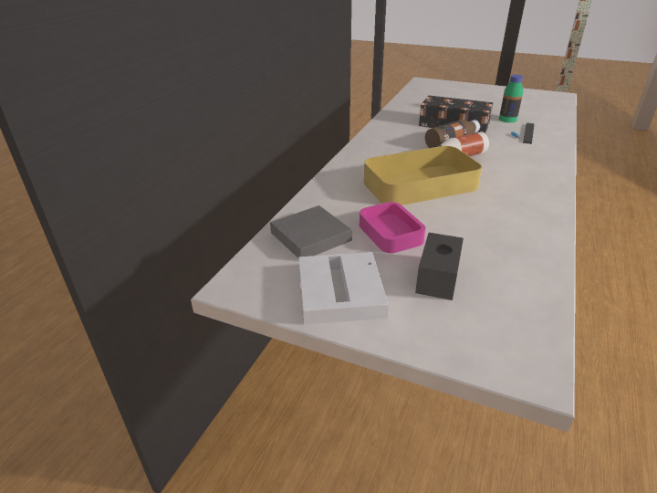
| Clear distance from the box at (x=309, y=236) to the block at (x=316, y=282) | 2.2 centimetres |
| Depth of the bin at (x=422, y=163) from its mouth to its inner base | 4.6 centimetres |
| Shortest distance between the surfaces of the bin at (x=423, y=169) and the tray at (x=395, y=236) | 3.1 centimetres |
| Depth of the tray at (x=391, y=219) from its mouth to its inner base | 2.0 centimetres |
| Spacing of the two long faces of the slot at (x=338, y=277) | 2.0 centimetres |
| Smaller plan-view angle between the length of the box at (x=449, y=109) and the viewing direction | 67° |
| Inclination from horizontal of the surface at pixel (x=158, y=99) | 90° |
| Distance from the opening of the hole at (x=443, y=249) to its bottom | 0.9 centimetres |
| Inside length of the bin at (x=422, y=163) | 21.4 centimetres |
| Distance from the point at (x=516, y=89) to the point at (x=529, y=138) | 15.1 centimetres |
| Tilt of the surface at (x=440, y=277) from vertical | 0° |
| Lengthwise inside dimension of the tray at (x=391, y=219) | 9.7 centimetres |
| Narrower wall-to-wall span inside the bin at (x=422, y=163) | 12.6 centimetres |
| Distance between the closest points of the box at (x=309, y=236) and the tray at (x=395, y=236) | 3.2 centimetres |
